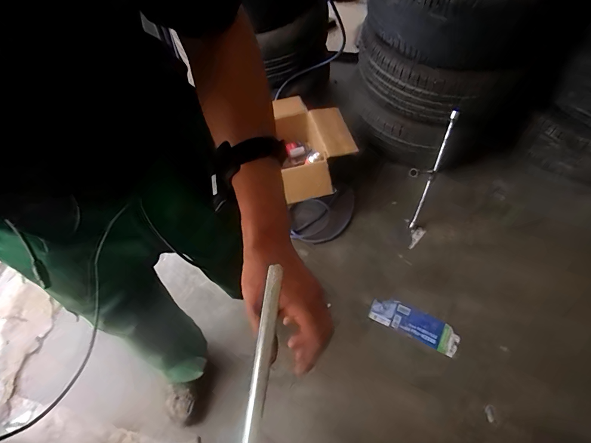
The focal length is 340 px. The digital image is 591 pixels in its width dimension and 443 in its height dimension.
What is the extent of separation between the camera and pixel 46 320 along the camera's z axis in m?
1.172

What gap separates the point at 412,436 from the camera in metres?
0.959

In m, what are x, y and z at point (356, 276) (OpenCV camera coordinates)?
(0.222, 0.198, 1.218)

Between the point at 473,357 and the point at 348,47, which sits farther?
the point at 348,47

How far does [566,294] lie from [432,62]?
87.9 cm

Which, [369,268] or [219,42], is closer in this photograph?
[219,42]

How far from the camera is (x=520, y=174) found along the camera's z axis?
1.406 m

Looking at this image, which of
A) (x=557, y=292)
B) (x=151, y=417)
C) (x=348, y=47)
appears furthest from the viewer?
(x=348, y=47)

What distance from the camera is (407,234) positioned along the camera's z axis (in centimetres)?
124.8

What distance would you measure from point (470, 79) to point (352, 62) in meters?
0.698

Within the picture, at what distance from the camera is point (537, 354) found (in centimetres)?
105.3

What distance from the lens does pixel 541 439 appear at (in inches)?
37.16

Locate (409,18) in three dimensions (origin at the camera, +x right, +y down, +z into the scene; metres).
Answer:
(0.341, -0.605, 1.003)

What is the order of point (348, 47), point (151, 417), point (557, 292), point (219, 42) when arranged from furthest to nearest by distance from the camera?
point (348, 47) → point (557, 292) → point (151, 417) → point (219, 42)

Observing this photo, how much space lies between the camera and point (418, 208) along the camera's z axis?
124.6 cm

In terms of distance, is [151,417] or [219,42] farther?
[151,417]

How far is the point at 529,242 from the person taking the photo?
1182 millimetres

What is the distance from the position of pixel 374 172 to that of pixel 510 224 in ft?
1.825

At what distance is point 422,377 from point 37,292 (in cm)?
134.7

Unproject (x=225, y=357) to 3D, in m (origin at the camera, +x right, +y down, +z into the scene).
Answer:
(-0.220, 0.431, 1.061)

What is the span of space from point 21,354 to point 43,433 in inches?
11.20

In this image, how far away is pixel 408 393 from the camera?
102.5 cm

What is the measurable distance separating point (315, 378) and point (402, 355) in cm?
28.6
